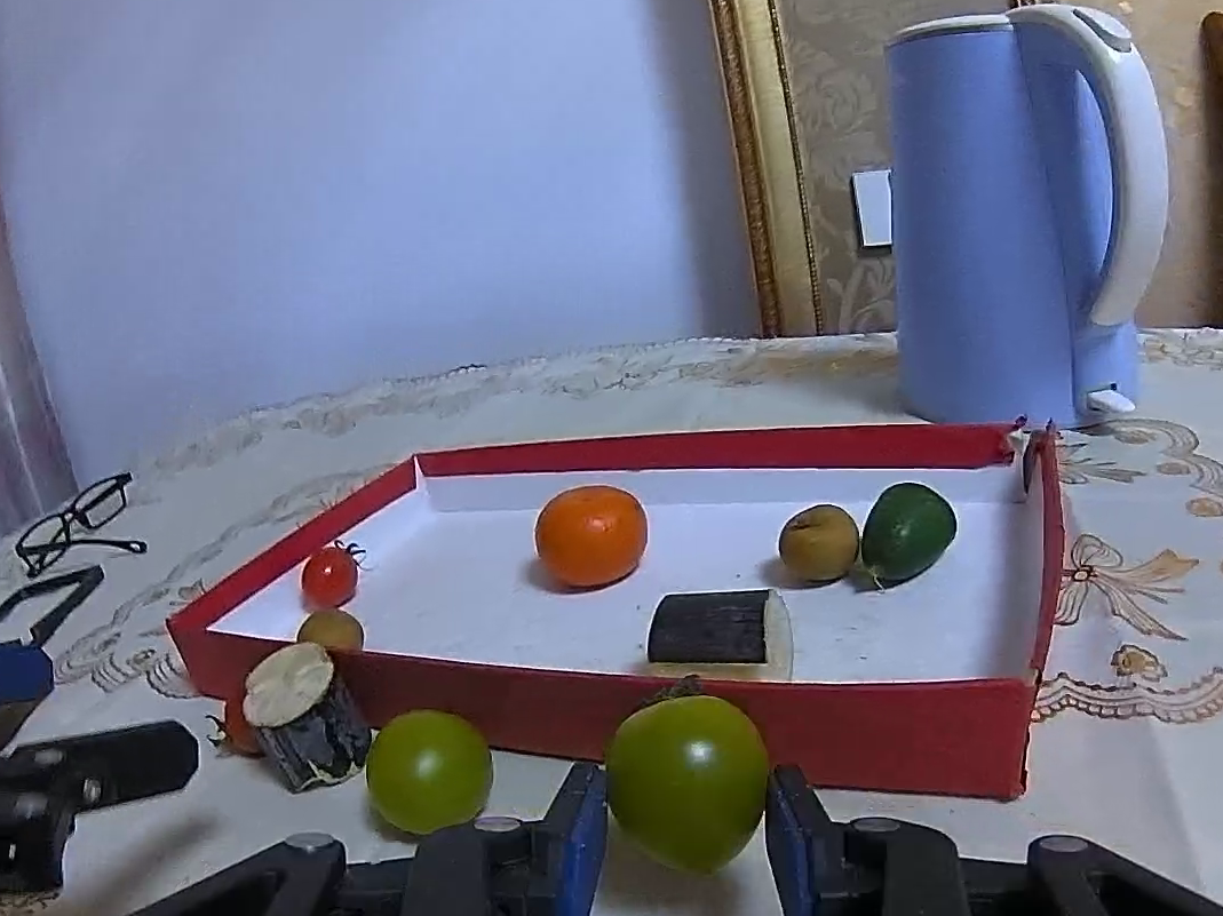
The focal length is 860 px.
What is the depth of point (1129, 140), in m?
0.32
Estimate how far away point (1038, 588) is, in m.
0.26
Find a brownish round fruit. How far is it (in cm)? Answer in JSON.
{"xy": [818, 542], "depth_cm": 30.1}
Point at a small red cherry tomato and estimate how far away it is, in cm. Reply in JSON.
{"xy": [330, 576], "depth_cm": 35.8}
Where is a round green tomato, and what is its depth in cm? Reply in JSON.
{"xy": [687, 782], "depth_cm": 13.6}
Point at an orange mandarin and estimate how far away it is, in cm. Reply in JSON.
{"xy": [589, 536], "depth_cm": 32.6}
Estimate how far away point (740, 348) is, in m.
0.73
